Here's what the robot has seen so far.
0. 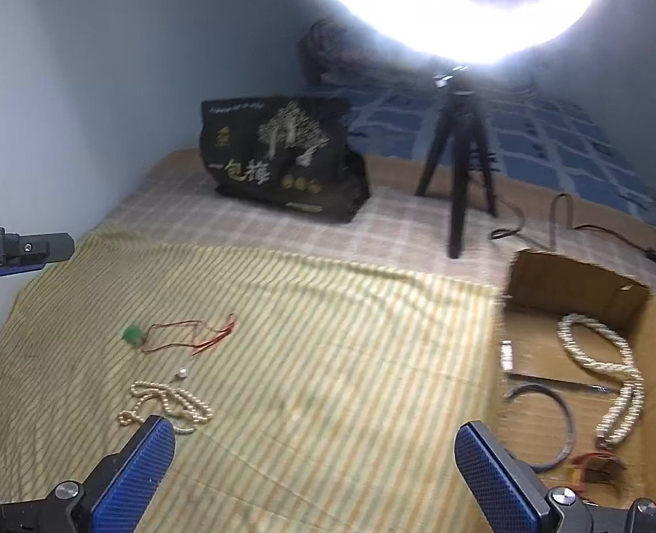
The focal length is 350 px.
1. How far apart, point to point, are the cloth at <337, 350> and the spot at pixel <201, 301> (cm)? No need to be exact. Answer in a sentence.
That's roughly 15 centimeters.
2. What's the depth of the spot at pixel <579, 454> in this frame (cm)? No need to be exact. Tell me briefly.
About 18 centimeters from the camera.
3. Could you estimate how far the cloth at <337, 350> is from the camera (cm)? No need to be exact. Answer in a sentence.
I'd say 28 centimeters.
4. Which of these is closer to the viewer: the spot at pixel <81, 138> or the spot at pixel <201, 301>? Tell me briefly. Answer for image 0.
The spot at pixel <201, 301>, it seems.
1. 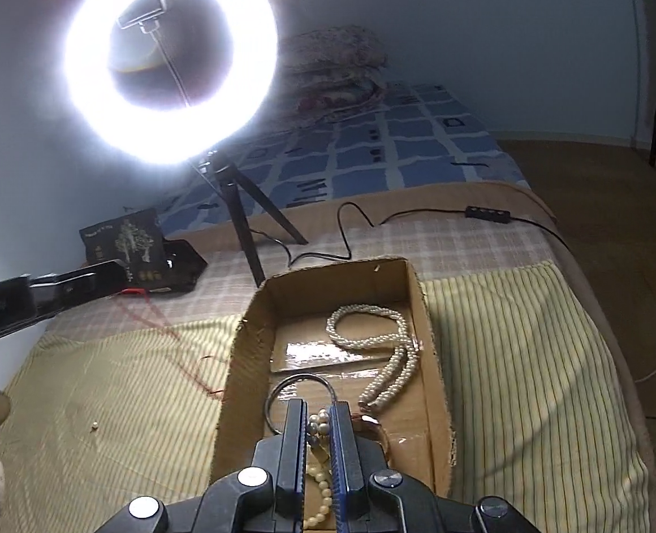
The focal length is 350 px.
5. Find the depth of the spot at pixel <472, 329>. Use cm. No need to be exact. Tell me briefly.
About 34 centimeters.
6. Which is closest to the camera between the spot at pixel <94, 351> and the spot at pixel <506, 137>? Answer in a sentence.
The spot at pixel <94, 351> is nearer.
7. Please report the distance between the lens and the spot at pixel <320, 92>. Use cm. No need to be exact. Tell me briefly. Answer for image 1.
Approximately 106 centimeters.
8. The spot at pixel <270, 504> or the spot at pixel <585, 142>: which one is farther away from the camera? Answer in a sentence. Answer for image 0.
The spot at pixel <585, 142>, it's more distant.
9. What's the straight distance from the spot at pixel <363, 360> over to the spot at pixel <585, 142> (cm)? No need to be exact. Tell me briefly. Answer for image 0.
Approximately 93 centimeters.
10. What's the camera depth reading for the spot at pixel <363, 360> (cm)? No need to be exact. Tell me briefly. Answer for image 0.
27 centimeters or so.
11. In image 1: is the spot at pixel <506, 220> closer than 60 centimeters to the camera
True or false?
true
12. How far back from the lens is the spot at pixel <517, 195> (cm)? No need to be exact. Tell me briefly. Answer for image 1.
Close to 52 centimeters.
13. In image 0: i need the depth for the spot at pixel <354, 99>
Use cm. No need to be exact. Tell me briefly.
90 centimeters or so.
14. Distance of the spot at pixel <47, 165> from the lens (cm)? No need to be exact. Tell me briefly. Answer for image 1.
Roughly 63 centimeters from the viewpoint.
